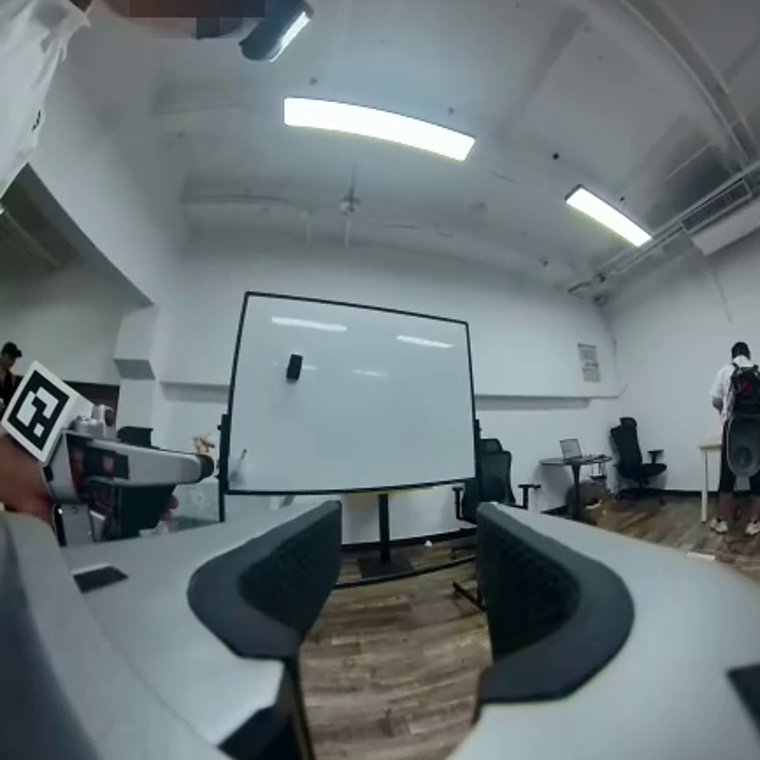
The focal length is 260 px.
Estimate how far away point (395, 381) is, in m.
1.32
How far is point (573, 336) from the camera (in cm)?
346.8
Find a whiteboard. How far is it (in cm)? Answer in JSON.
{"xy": [378, 409], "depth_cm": 126.0}
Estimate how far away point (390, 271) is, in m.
2.84
